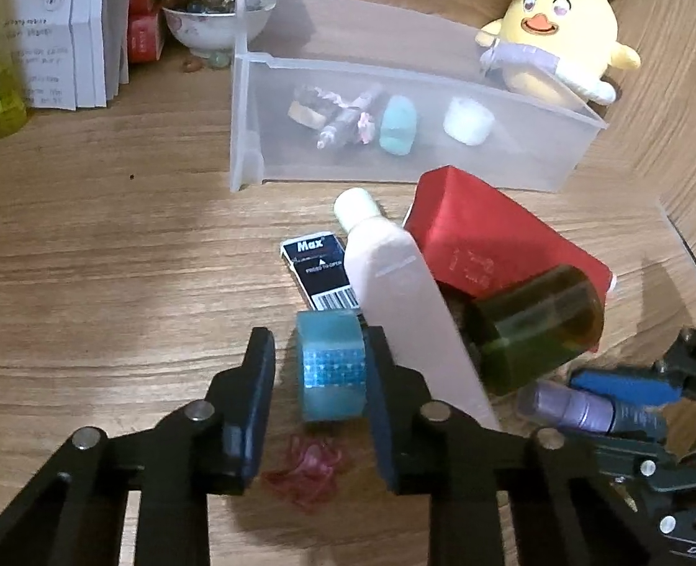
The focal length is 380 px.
sensor-to-spot at pixel (308, 127) distance = 17.7 cm
depth reading for the pale pink squeeze tube located at (406, 301) = 13.8 cm
the counter located at (40, 289) camera range = 13.2 cm
